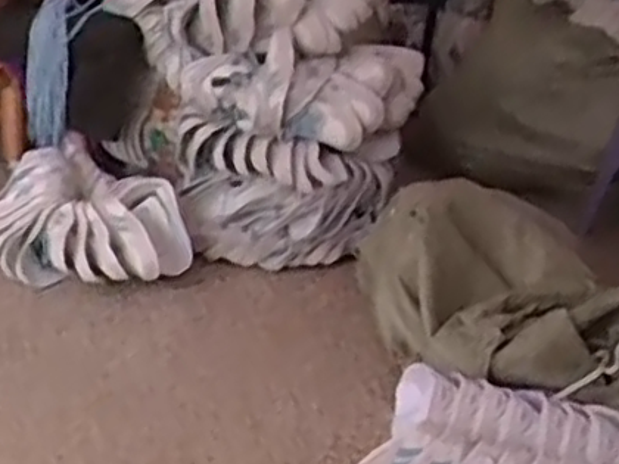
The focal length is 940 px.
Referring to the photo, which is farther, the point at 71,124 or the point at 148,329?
the point at 71,124

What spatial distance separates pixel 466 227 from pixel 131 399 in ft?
2.035

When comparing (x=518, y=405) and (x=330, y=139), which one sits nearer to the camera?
(x=518, y=405)

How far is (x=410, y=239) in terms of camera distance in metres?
1.592

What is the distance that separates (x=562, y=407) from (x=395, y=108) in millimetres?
782

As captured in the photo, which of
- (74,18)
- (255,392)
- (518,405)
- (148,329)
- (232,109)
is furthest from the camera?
(74,18)

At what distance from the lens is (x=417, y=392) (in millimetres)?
1417

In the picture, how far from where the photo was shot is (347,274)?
1.952 meters

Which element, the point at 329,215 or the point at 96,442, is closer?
the point at 96,442

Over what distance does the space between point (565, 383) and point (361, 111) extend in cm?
62.3

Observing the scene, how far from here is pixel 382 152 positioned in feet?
6.470

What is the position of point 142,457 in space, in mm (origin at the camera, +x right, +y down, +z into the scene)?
(-237, 320, 1318)

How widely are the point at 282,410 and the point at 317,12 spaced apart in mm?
758

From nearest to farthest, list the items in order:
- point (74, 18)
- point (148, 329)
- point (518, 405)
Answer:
point (518, 405) < point (148, 329) < point (74, 18)

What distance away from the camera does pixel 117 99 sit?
226.0 centimetres

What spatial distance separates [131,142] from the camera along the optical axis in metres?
2.304

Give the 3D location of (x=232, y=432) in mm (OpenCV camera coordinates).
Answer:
(-117, 305, 1420)

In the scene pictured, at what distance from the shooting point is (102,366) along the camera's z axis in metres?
1.530

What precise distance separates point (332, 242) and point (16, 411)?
2.537 ft

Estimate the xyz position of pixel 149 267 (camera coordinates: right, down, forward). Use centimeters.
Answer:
(-29.7, 6.6, 174.4)

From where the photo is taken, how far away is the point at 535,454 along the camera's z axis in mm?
1183

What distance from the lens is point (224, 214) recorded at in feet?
6.389

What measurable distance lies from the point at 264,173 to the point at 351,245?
25.3cm
